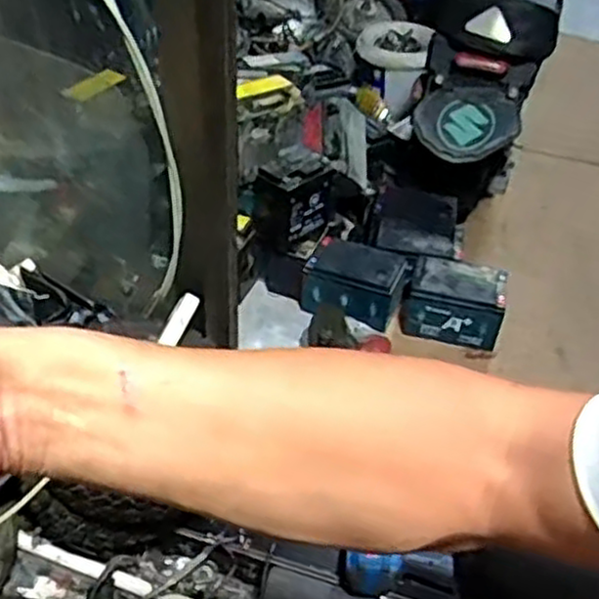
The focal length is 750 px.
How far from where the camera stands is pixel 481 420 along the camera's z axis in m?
0.37

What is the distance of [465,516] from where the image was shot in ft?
1.19

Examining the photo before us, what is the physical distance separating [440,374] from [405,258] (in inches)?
33.79

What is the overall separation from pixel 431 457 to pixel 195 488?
0.12 meters

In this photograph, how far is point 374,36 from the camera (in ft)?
5.99

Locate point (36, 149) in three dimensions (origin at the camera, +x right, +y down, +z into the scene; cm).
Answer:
(-36.2, -20.7, 103.7)

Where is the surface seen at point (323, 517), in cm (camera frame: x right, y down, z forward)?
(1.2, 10.6, 36.0)

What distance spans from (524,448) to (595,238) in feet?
3.85

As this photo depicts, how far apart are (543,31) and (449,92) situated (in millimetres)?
186

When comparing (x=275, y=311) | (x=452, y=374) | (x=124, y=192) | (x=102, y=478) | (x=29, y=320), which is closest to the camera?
(x=102, y=478)

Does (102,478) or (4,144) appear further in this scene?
(4,144)

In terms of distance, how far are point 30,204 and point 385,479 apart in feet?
2.93

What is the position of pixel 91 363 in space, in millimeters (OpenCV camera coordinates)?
(-96, 29, 343)

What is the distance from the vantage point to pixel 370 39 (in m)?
1.82

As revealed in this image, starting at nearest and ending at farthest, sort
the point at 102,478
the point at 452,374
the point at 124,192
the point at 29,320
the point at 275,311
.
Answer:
the point at 102,478, the point at 452,374, the point at 29,320, the point at 124,192, the point at 275,311

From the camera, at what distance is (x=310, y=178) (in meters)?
1.20

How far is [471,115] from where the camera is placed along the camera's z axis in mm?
1311

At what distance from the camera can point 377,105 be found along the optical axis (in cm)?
176.6

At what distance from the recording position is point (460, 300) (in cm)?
118.4

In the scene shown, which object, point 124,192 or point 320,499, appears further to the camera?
point 124,192

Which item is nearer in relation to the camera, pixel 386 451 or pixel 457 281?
pixel 386 451

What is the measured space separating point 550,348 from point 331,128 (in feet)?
1.73

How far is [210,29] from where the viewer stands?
80.9cm
